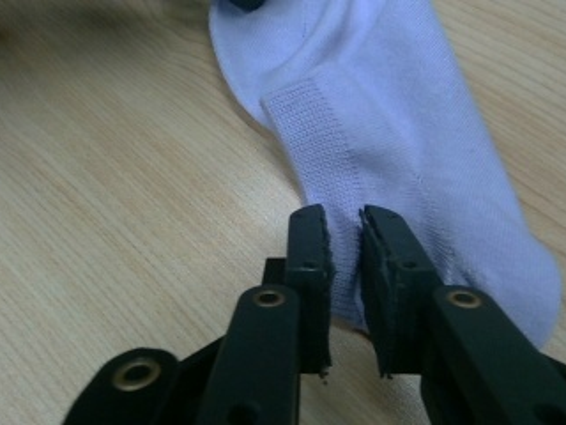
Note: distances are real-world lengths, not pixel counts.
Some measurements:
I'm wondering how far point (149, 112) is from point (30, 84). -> roughly 0.047 metres
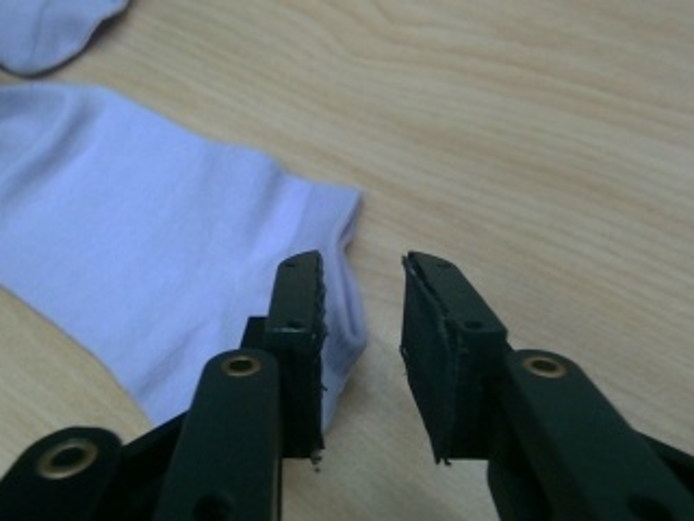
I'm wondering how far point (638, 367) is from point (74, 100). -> roughly 0.211 metres
